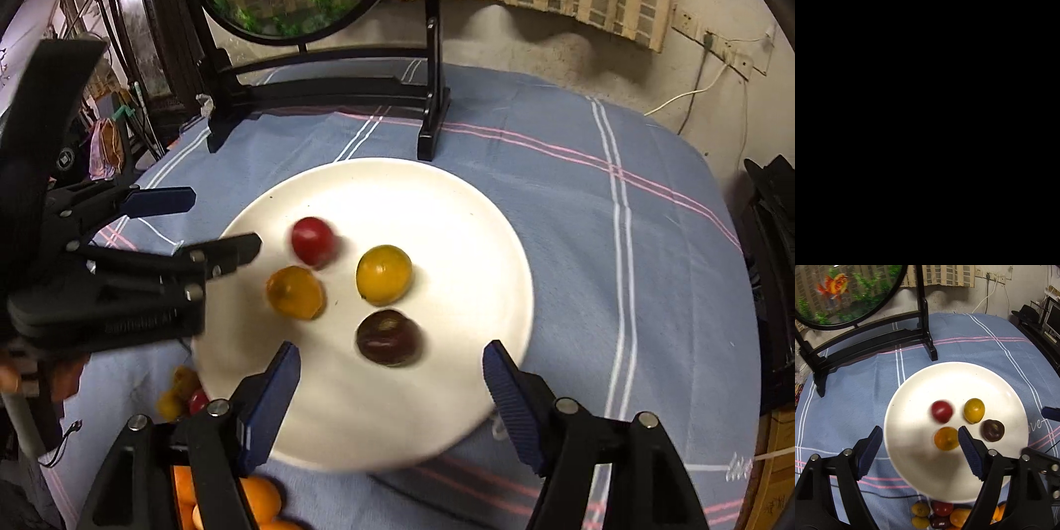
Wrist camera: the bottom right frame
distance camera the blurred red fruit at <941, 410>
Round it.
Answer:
Approx. 0.19 m.
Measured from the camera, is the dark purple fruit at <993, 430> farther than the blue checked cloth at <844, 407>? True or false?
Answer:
False.
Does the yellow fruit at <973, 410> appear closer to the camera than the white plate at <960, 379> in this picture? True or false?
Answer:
True.
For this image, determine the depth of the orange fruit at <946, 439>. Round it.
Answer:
Approx. 0.17 m.
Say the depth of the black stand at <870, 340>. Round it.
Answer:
Approx. 0.28 m.
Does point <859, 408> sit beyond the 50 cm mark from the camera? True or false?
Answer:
False.
